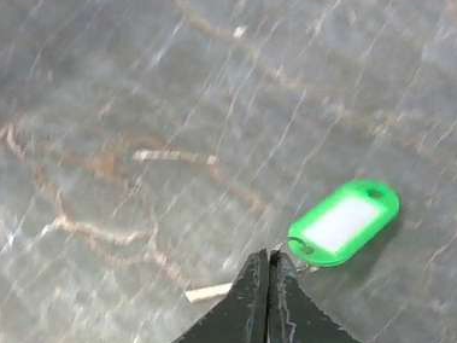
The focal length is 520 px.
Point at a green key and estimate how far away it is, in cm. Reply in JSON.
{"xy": [339, 226], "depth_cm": 17.5}
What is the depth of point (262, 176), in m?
0.198
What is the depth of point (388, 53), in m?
0.206
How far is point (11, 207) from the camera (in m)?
0.205
